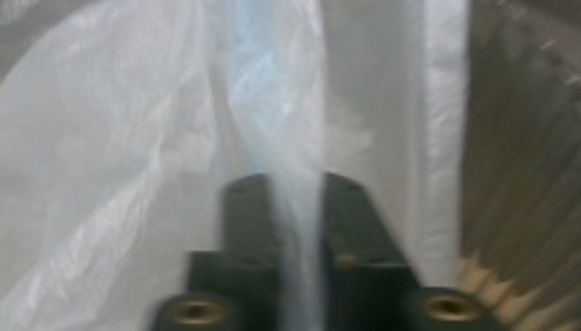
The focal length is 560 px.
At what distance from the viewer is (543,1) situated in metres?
1.676

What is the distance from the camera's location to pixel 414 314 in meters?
0.072

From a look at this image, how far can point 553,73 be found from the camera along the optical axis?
6.34 inches

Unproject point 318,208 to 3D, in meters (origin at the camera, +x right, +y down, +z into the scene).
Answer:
(0.004, 0.007, 0.094)

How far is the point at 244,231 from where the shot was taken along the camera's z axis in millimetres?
87

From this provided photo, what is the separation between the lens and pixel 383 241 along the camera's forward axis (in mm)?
84

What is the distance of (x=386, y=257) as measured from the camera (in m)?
0.080

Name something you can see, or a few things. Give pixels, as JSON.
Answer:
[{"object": "bag", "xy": [78, 166]}]

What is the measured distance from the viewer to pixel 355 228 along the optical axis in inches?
3.42

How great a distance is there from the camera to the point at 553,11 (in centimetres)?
164.8
